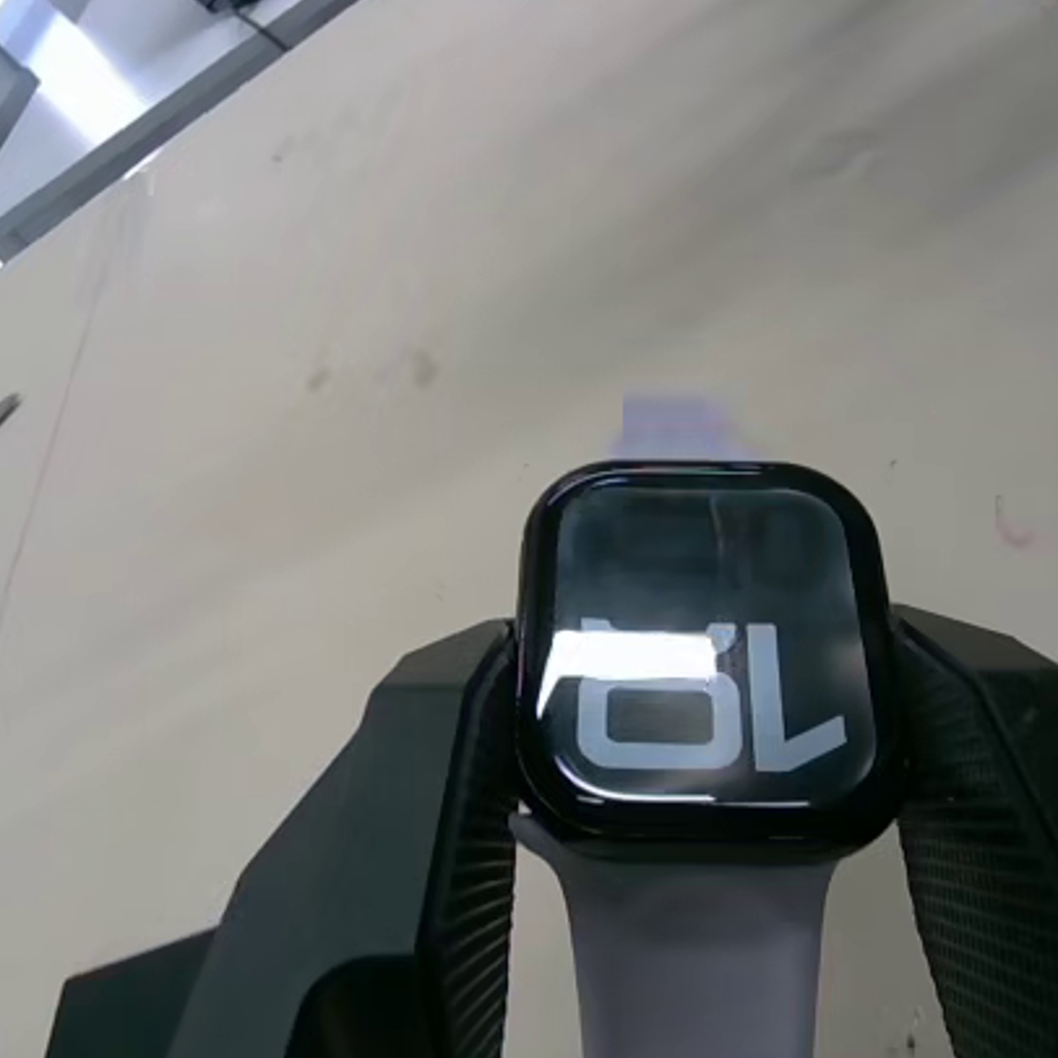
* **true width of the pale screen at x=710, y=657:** 3 centimeters
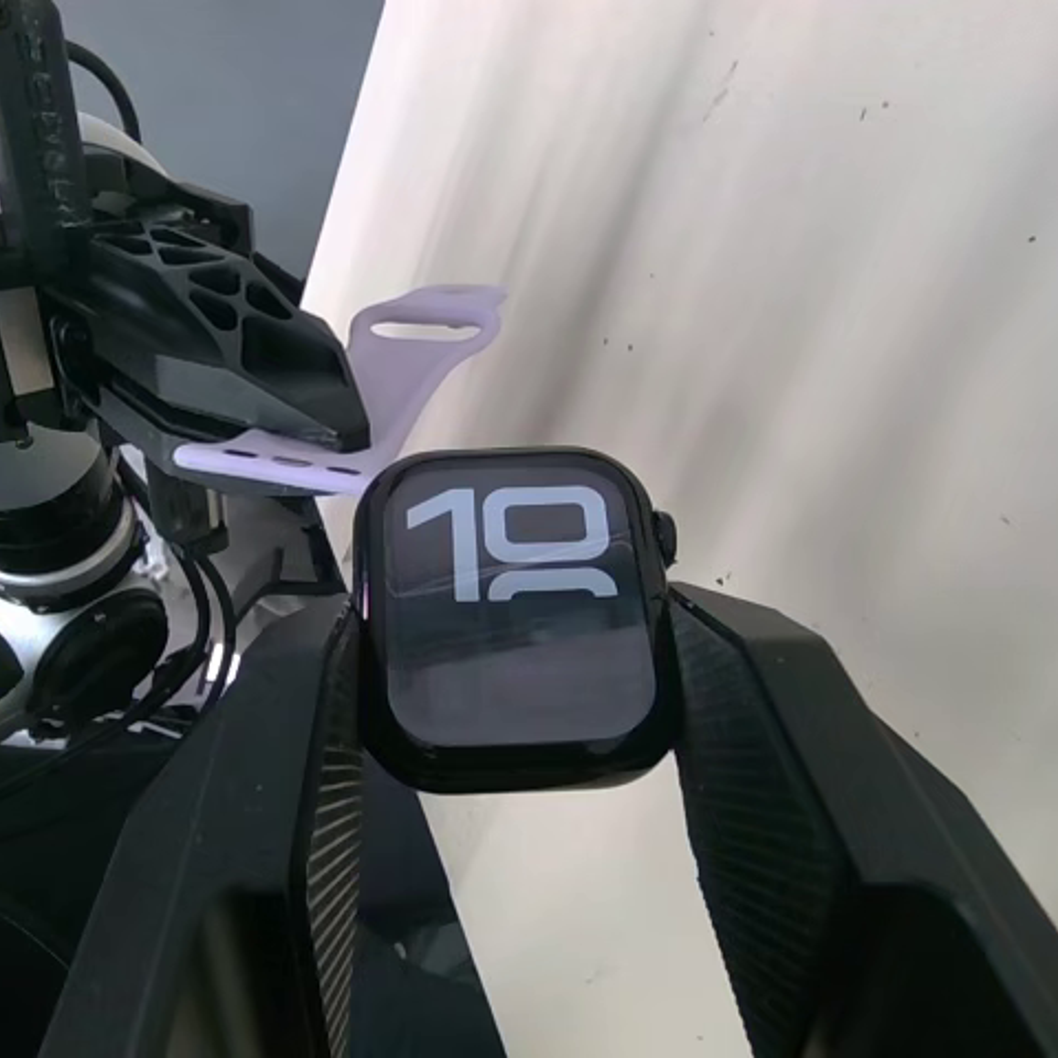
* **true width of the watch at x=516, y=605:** 3 centimeters
